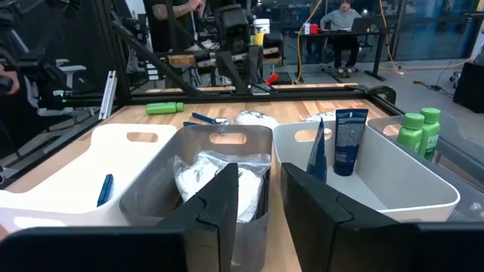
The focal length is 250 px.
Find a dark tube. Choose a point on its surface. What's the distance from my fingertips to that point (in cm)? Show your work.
Where the fingertips would meet: at (264, 176), depth ≈ 10.9 cm
Dark tube: at (348, 140), depth ≈ 35.5 cm
Ahead = object depth - fingertip depth = 35.5 - 10.9 = 24.6 cm
Right of the fingertips ≈ 14.5 cm
Down from the fingertips ≈ -1.0 cm
Total distance = √(ahead² + right² + down²) = √(24.6² + 14.5² + (-1.0)²) = 28.6 cm
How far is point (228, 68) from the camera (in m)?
0.483
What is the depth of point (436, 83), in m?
3.582
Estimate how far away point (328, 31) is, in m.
3.543
